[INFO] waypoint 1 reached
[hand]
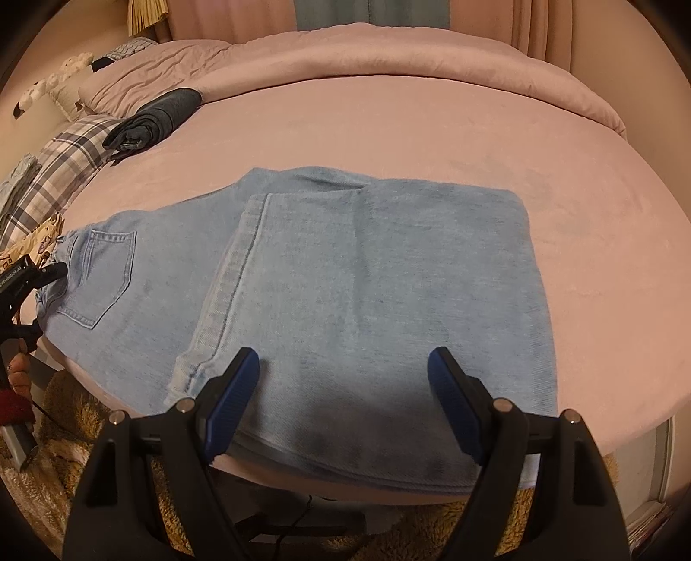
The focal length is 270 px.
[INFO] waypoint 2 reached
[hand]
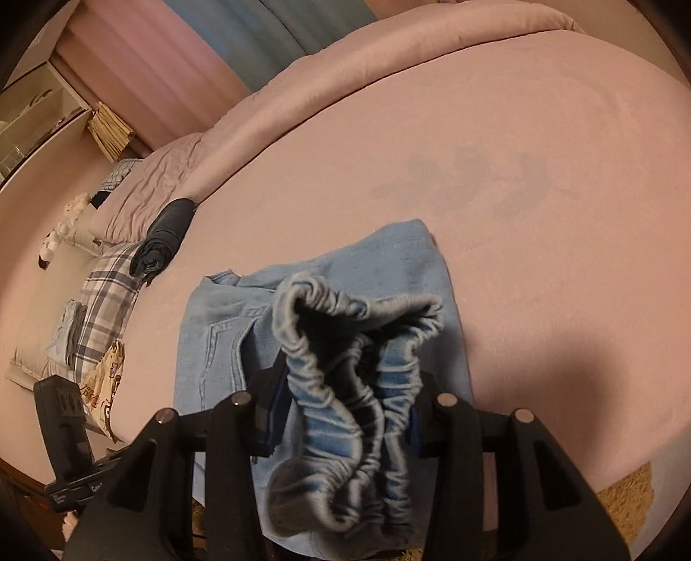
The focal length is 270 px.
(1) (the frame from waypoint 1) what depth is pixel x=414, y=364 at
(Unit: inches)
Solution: 5.0
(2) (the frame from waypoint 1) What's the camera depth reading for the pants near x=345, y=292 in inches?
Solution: 6.0
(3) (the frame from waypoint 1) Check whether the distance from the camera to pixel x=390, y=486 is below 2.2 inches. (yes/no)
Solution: no
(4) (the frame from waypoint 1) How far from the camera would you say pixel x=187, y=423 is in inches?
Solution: 2.5
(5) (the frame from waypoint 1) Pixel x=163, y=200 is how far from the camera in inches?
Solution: 9.9
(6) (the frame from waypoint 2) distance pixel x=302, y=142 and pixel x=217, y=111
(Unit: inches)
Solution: 46.0
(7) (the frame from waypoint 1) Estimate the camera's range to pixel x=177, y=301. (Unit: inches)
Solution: 6.5
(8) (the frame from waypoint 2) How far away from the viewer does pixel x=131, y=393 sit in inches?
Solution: 13.7
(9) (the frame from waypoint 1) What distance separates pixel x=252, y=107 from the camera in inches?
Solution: 16.3
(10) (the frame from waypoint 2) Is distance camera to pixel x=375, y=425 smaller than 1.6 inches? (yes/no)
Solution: no
